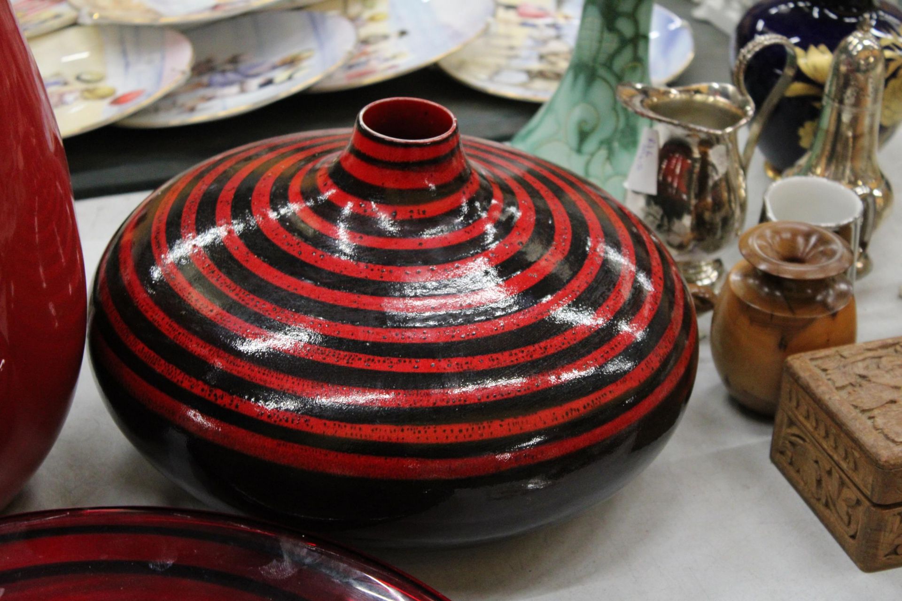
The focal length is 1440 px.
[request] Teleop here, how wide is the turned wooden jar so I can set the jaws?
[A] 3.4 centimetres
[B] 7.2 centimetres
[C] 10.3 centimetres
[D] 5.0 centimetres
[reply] [B] 7.2 centimetres
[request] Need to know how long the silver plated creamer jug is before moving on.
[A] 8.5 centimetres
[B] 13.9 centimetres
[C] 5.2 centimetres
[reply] [B] 13.9 centimetres
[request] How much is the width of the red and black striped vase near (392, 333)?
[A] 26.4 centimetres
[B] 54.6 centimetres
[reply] [A] 26.4 centimetres
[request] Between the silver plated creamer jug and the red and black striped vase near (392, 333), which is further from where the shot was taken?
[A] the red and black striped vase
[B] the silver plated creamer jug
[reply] [B] the silver plated creamer jug
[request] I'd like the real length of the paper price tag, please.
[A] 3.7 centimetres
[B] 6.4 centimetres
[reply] [A] 3.7 centimetres
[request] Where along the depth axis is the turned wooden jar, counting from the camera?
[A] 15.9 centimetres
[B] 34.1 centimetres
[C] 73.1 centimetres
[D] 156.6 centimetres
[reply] [C] 73.1 centimetres
